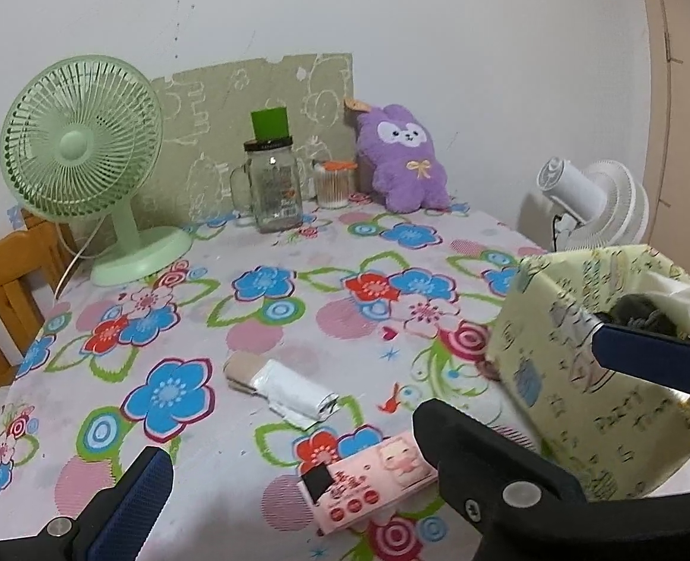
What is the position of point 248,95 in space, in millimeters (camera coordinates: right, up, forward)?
(-157, 331, 567)

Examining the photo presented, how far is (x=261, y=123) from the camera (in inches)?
18.87

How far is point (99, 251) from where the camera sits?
1.884 ft

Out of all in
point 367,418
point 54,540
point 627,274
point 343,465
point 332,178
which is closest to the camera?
point 54,540

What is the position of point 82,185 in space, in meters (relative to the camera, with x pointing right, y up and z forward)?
(-0.301, 0.128, 0.342)

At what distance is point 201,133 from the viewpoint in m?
0.568

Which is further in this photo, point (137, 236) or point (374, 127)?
point (374, 127)

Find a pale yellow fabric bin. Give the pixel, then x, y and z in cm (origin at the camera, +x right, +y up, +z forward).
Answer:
(591, 378), at (13.4, -4.5, 15.9)

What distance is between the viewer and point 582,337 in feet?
0.549

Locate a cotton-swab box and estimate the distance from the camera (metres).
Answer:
(333,185), 0.610 metres

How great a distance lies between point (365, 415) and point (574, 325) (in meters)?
0.150

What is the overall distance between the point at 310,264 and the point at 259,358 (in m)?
0.186

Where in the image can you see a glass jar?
(274, 185)

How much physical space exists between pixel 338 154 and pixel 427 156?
0.170 meters

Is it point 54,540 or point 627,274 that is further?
point 627,274

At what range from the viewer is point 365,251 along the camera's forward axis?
469 millimetres

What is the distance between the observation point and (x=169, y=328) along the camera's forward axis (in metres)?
0.343

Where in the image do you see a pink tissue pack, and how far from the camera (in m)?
(366, 482), 0.184 m

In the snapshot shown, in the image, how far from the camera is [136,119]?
35.1cm

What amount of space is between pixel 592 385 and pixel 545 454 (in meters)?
0.072

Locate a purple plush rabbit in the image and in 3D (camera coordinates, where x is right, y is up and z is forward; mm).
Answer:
(402,158), at (96, 205, 580)

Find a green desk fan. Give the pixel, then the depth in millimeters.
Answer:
(86,158), 327 millimeters

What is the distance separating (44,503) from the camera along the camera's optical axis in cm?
15.9
